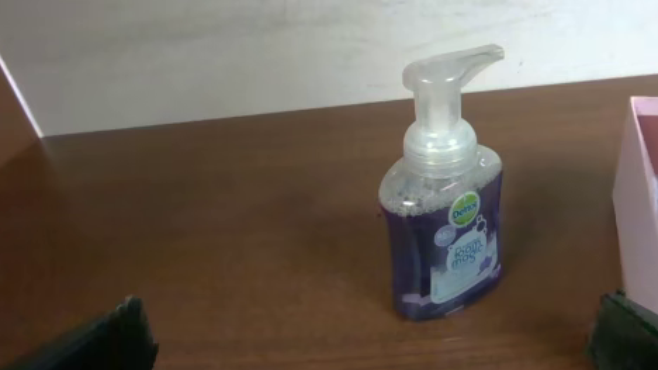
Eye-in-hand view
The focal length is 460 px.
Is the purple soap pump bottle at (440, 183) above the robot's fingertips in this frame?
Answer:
yes
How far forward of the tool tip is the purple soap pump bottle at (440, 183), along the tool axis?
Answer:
0.153 m
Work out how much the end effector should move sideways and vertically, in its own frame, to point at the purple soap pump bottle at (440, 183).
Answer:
right 0.037 m, then down 0.053 m
